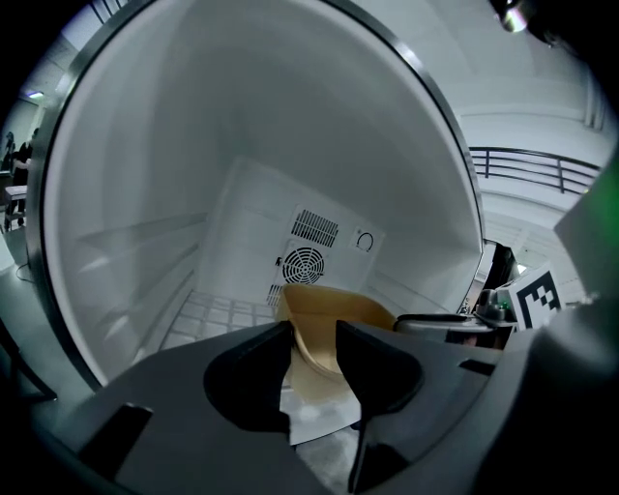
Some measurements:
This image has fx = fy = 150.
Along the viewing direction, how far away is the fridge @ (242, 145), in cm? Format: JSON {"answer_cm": 15}
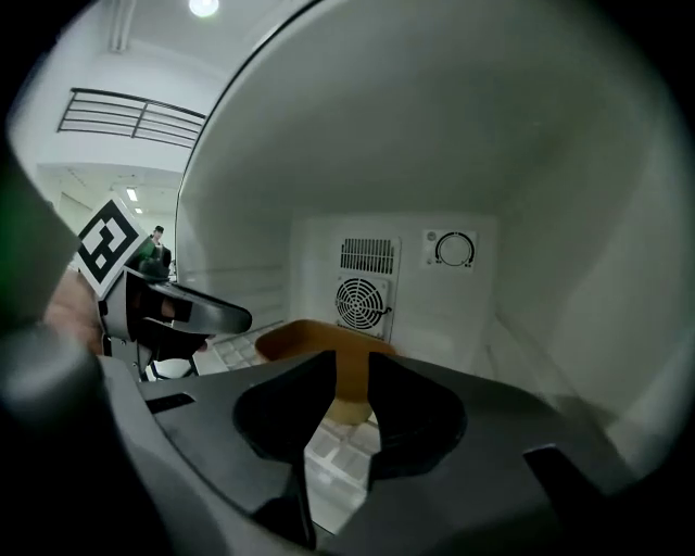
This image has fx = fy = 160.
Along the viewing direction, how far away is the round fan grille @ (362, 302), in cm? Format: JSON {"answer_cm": 24}
